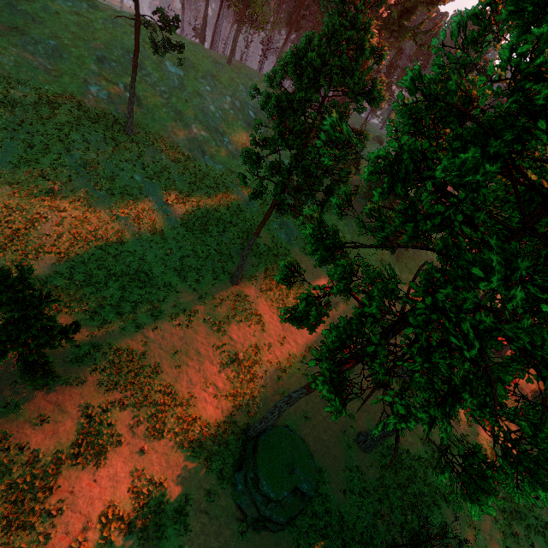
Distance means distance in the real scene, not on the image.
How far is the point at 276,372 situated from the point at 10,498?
16.8 metres

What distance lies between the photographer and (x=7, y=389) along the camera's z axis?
611 inches

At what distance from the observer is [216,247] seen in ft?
97.1

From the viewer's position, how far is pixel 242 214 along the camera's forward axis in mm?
33906

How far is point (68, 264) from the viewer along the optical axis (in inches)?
859

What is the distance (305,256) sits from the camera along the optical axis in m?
36.3

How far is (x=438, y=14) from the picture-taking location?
74562mm

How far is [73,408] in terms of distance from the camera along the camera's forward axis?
16219 millimetres

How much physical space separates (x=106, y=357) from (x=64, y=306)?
522cm

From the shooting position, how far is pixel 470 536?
20.4 m

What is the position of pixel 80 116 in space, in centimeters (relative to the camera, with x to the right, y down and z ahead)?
(-1974, -1615, 2802)

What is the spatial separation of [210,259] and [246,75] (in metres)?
42.8

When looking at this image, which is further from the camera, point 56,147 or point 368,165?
point 56,147

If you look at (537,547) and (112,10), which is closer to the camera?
(537,547)

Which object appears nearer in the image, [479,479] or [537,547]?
[479,479]

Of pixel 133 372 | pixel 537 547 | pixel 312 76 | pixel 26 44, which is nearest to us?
pixel 312 76

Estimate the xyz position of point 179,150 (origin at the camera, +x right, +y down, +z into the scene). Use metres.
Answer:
(-11.87, -15.52, 34.38)

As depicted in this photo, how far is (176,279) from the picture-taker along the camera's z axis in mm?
25891

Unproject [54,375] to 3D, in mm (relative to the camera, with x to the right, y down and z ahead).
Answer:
(-11760, 5433, 14672)

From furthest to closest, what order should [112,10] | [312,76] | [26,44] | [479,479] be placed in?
[112,10] > [26,44] > [312,76] > [479,479]

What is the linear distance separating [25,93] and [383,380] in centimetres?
3813

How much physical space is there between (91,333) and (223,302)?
34.4ft

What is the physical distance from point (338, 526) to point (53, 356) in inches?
850
